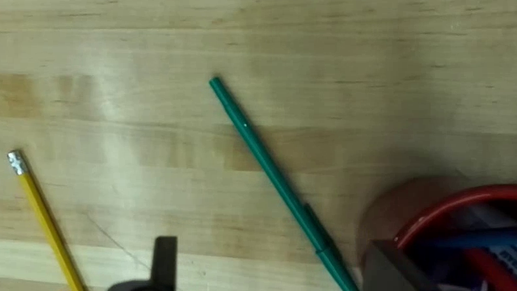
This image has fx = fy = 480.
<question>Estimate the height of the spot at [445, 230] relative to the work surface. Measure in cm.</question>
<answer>5.4</answer>
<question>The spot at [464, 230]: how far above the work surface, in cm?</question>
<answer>5.7</answer>
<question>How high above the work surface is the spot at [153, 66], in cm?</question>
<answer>0.0</answer>
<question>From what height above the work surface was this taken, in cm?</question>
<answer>28.1</answer>
